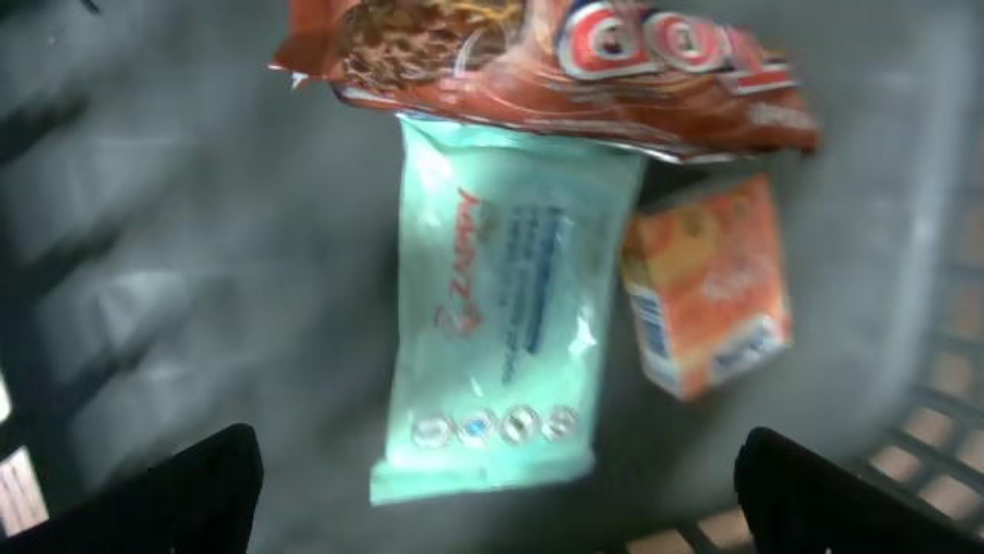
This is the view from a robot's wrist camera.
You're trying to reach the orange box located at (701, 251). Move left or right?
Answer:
Right.
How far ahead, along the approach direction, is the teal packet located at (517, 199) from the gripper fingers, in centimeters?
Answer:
8 cm.
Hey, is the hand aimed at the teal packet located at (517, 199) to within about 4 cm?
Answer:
Yes.
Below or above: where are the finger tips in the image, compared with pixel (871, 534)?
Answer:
Above.
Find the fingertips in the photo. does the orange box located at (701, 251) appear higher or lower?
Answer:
Higher.
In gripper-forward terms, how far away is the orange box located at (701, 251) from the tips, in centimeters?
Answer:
9 cm.
